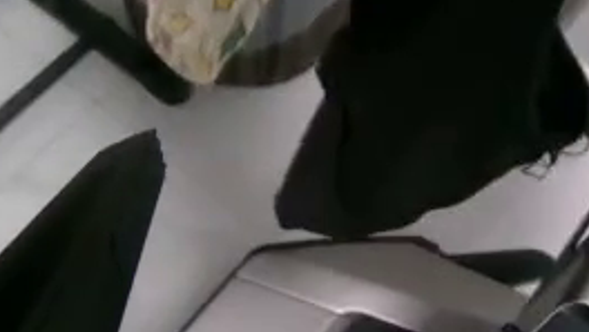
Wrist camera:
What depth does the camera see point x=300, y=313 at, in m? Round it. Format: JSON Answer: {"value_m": 0.60}
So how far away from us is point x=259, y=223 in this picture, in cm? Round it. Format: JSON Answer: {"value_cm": 91}
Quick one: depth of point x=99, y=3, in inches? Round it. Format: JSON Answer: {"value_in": 40}
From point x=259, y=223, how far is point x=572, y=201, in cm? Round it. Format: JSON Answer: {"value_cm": 44}
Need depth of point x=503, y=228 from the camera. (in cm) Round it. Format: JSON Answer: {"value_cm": 95}
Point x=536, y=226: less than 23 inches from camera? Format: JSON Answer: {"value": false}
